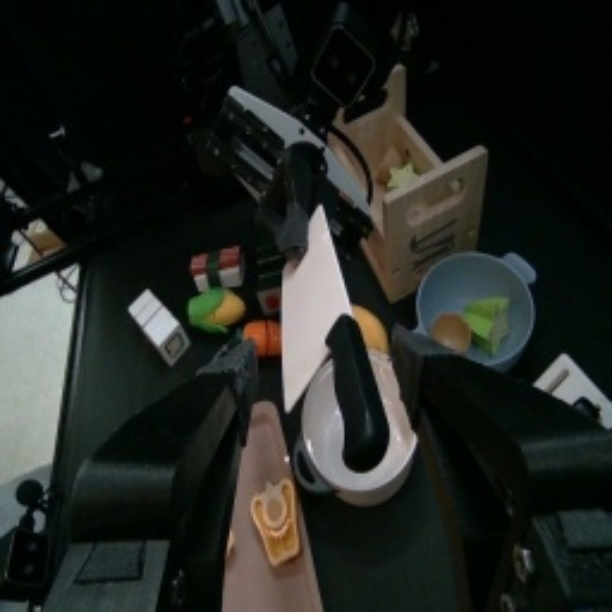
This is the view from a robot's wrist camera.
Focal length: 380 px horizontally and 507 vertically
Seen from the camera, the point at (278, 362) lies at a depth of 530 millimetres.
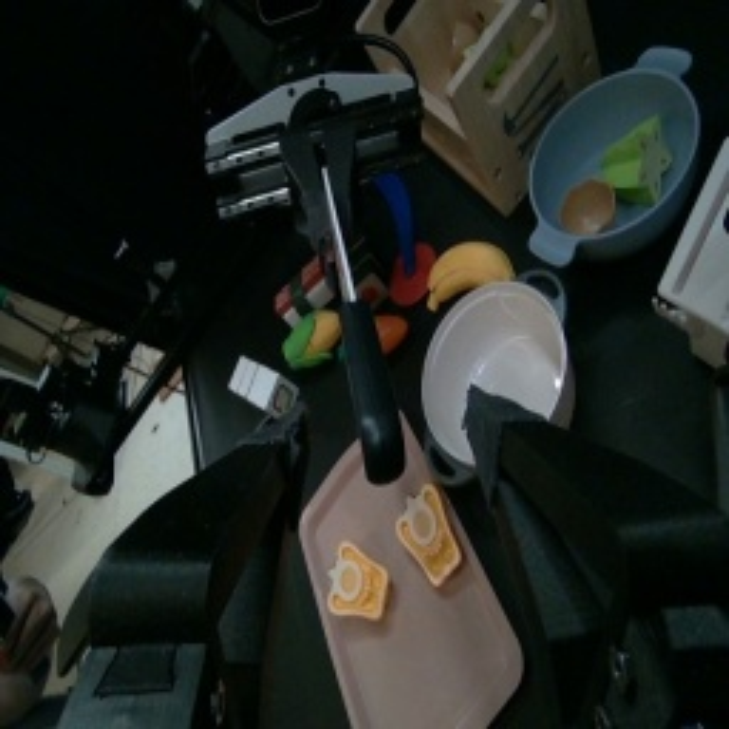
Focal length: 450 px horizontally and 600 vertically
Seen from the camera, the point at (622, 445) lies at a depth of 344 millimetres.
